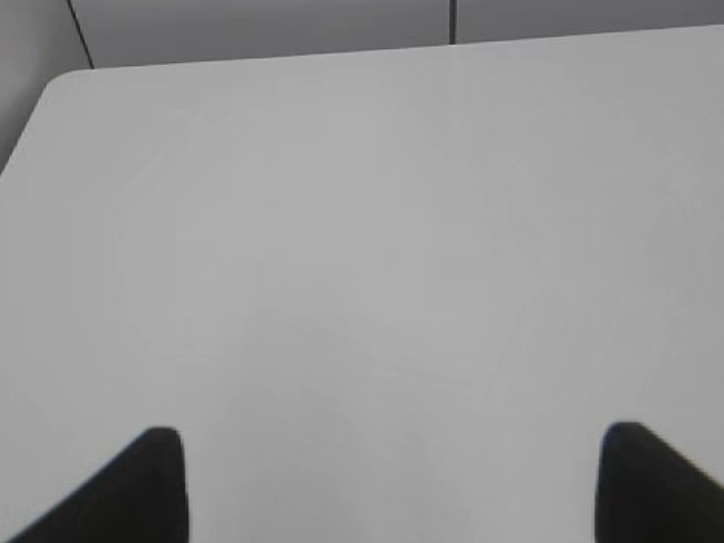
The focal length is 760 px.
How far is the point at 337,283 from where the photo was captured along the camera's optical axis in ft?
1.647

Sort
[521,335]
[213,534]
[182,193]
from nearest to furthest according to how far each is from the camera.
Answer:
[213,534], [521,335], [182,193]

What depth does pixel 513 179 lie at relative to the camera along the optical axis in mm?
570

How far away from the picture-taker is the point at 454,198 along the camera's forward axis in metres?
0.558

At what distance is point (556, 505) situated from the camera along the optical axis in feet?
1.251

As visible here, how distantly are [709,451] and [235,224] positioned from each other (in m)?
0.339

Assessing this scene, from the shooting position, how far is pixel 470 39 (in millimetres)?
809

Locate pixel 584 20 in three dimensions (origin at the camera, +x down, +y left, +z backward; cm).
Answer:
(-26.4, -23.4, -79.6)

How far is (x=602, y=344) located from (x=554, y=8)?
46.5 centimetres

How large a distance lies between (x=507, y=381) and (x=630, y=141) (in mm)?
263

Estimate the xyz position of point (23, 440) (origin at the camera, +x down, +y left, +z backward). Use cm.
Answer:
(9.3, 18.7, -42.8)

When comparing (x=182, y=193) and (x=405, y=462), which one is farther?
(x=182, y=193)

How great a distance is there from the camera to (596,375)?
43.6cm

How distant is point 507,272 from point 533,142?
0.494 ft

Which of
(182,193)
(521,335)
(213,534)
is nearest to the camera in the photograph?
(213,534)

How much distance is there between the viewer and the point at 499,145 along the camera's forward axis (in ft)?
1.974

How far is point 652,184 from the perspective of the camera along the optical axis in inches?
21.92

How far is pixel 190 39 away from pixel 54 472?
52.6 cm

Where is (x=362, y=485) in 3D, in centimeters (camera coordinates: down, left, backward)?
(11.0, 0.0, -39.5)

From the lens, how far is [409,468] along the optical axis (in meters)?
0.400

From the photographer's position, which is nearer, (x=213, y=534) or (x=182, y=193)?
(x=213, y=534)

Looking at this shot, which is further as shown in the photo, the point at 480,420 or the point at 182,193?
the point at 182,193

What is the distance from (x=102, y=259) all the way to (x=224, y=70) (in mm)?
261
